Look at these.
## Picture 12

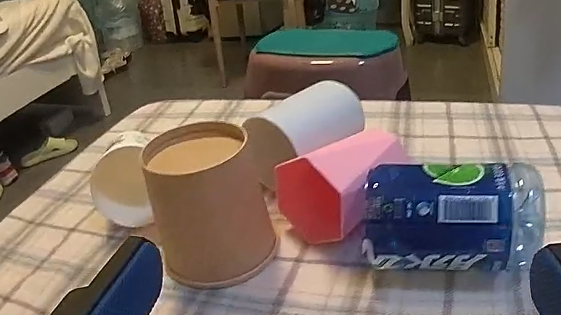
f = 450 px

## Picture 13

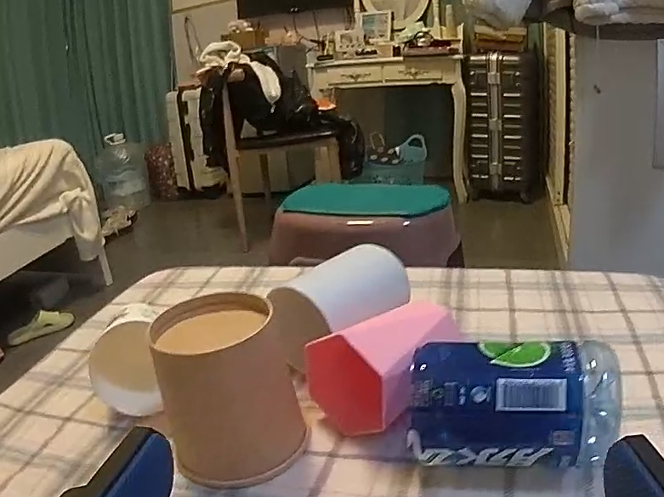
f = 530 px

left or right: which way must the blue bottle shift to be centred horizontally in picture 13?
Left

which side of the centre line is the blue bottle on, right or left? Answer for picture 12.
Right

